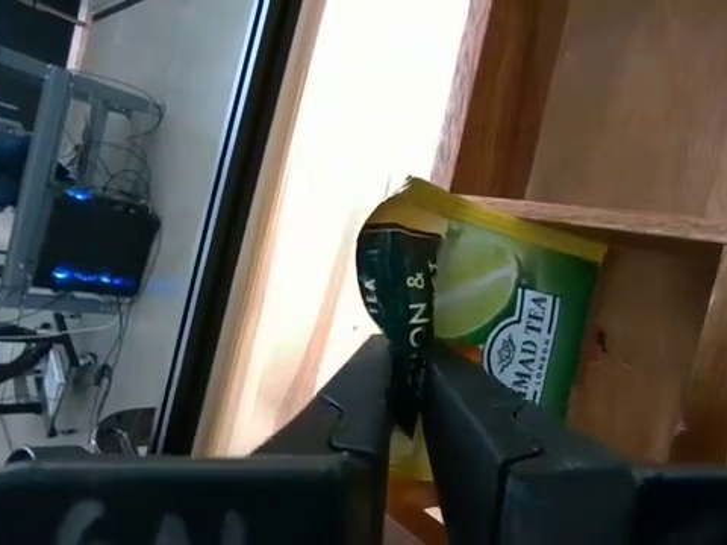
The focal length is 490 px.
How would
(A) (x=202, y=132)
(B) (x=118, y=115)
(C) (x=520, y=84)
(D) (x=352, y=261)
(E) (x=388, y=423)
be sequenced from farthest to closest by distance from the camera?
(B) (x=118, y=115) → (A) (x=202, y=132) → (D) (x=352, y=261) → (C) (x=520, y=84) → (E) (x=388, y=423)

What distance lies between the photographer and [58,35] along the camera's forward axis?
3.568m

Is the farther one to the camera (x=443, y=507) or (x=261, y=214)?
(x=261, y=214)

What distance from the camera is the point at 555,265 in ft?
0.388

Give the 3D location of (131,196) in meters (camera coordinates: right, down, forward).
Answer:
(-1.261, -0.415, 2.670)

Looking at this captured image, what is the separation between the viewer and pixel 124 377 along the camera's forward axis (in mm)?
2554

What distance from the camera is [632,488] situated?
36 mm

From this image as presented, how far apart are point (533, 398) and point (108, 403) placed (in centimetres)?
301.0

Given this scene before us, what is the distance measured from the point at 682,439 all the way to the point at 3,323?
11.993 ft

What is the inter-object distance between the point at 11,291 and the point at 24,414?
61.55 inches

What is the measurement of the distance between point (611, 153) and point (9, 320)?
3.655 m

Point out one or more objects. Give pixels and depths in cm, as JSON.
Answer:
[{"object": "yellow-green sachet", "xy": [502, 324], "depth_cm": 11.1}, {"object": "wooden box", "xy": [668, 227], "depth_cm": 9.3}]

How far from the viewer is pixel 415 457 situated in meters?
0.098

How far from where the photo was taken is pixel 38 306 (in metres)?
2.433

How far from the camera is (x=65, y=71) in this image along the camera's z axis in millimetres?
2417

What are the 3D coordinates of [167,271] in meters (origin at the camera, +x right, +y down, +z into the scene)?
(-0.942, -0.004, 2.365)

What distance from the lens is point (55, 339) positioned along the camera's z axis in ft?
9.868

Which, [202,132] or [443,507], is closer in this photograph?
[443,507]
